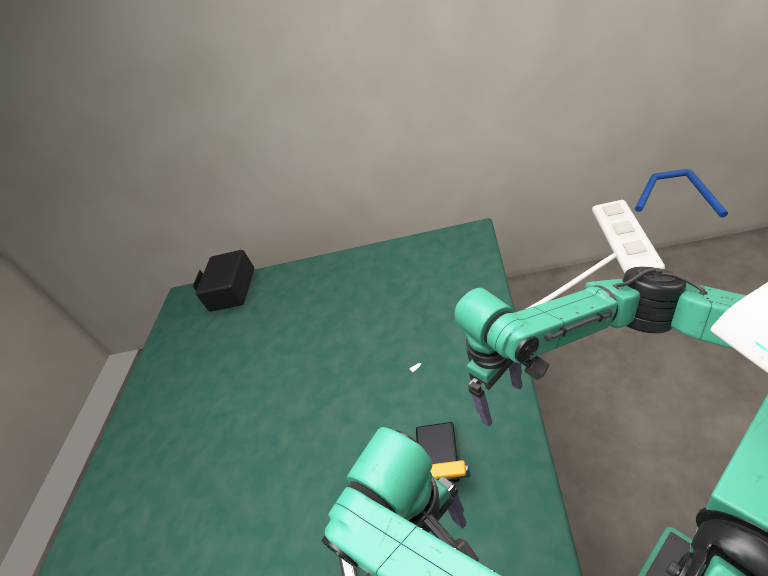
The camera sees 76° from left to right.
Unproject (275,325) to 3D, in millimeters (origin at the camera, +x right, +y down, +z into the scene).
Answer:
(-350, 121, 1587)

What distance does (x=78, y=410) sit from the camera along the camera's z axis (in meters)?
2.651

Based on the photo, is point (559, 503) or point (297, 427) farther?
point (297, 427)

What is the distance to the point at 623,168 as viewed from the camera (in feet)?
6.726

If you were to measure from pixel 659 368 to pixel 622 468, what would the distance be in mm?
454

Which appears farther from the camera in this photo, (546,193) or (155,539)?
(546,193)

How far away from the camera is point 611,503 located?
1626mm

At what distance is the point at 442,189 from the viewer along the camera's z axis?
2.127 m

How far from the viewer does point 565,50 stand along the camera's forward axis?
5.677ft

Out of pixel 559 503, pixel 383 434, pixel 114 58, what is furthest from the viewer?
pixel 114 58

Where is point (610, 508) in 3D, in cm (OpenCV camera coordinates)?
(74.5, 72.5, 161.7)

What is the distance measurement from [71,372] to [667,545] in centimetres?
279.7

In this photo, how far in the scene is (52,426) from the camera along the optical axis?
8.143ft

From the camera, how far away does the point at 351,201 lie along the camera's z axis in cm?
217.3

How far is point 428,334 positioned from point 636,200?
135.5cm

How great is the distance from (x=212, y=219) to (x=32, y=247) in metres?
0.926

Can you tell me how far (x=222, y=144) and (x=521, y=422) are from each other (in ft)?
5.162

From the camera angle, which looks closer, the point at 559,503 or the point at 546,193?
the point at 559,503

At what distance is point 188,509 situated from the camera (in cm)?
120.0

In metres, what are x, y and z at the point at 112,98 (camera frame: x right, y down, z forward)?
(-1.028, -0.717, 1.861)

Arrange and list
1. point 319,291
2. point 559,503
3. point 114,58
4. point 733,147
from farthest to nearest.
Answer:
point 733,147 > point 114,58 > point 319,291 > point 559,503

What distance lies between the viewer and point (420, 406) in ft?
4.013

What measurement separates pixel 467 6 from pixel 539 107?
18.33 inches
